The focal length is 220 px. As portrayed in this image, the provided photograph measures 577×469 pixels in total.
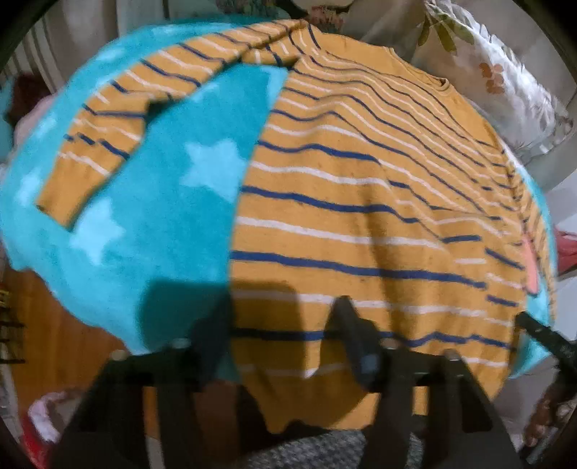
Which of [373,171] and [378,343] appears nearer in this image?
[378,343]

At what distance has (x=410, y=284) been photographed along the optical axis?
0.111 meters

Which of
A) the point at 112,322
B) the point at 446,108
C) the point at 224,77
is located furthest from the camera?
the point at 446,108

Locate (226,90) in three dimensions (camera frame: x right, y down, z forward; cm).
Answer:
(-5.6, -14.5, 17.1)

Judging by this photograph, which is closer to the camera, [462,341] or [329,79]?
[462,341]

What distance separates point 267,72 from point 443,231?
231 millimetres

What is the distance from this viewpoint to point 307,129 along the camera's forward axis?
0.153 meters

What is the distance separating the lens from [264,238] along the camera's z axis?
119 mm

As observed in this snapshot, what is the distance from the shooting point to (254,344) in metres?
0.111

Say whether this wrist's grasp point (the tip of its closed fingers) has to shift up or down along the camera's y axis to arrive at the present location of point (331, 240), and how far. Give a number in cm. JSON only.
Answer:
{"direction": "up", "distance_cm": 3.6}

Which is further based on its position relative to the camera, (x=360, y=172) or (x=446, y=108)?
(x=446, y=108)

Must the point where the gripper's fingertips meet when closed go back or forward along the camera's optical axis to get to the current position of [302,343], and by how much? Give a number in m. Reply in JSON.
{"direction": "back", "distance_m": 0.021}

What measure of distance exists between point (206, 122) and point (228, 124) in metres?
0.019

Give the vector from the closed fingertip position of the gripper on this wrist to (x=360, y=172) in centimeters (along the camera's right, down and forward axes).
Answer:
(5.1, -8.2, 1.0)

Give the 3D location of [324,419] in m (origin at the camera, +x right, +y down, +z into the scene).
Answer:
(0.024, 0.109, 0.102)

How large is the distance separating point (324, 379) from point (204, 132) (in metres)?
0.190

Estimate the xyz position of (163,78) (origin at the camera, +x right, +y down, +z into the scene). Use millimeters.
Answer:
(-126, -168, 156)

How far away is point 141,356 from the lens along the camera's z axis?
0.060m

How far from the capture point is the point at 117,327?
10.3cm

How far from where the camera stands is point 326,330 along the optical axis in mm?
112

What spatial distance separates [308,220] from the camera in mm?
129

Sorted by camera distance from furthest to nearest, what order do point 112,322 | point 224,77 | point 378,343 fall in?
point 224,77
point 112,322
point 378,343

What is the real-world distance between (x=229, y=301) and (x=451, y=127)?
0.334 meters

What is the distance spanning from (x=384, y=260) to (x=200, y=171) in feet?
0.436

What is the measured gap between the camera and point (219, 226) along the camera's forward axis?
0.432 feet

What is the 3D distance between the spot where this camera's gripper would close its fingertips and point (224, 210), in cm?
6.6

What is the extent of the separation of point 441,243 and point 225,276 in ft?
0.482
